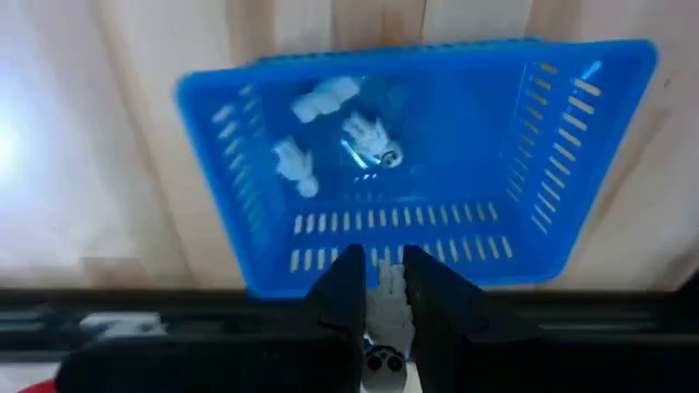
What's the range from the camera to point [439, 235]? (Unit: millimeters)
194 mm

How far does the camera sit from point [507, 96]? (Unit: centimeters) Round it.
17 cm

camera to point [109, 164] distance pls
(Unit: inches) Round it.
8 in

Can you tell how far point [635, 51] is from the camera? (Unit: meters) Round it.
0.11 m

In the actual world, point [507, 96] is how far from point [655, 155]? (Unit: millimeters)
104 mm

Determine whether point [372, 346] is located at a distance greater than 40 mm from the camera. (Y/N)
Y

